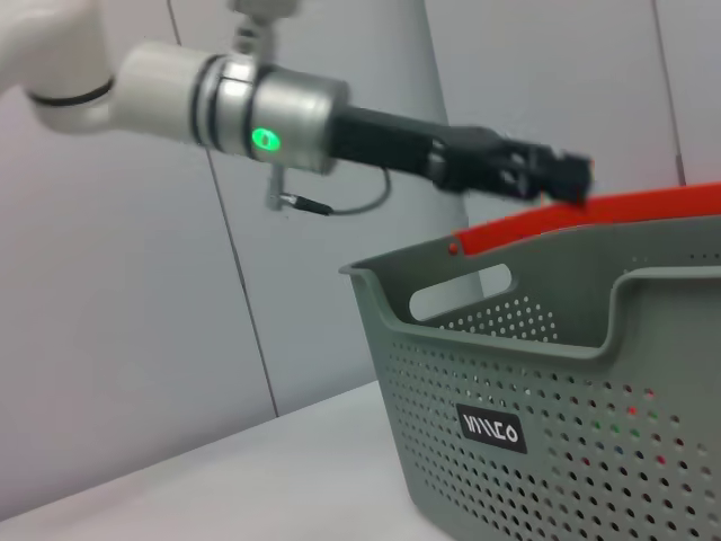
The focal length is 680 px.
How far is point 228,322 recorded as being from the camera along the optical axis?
87.1 cm

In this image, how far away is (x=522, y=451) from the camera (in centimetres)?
37.5

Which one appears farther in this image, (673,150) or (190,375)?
(190,375)

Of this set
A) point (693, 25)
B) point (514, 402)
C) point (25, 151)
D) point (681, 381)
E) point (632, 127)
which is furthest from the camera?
point (25, 151)

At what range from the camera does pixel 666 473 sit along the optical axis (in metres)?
0.297

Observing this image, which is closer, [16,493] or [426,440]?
[426,440]

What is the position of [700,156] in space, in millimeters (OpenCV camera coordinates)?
(285, -100, 591)

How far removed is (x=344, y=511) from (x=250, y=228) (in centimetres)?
41.9

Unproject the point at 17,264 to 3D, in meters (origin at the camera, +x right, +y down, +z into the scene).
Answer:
(-0.392, -0.009, 0.772)

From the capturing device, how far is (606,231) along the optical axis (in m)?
0.601

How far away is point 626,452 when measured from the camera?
0.313 m

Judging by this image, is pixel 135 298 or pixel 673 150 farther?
pixel 135 298

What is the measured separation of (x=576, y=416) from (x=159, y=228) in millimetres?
625

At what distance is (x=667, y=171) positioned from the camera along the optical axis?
0.631 metres

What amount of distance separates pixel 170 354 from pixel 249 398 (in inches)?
4.61

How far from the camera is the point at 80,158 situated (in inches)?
31.26

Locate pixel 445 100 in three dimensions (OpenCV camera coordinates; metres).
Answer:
(0.107, -0.236, 0.941)

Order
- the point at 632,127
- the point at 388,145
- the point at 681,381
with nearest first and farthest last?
the point at 681,381
the point at 388,145
the point at 632,127

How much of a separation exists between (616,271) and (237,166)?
0.486m

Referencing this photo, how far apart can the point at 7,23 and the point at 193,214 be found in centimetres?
42.2

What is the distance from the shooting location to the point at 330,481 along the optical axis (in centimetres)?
63.5

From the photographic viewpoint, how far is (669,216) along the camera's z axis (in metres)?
0.550

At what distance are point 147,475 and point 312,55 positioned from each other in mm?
555
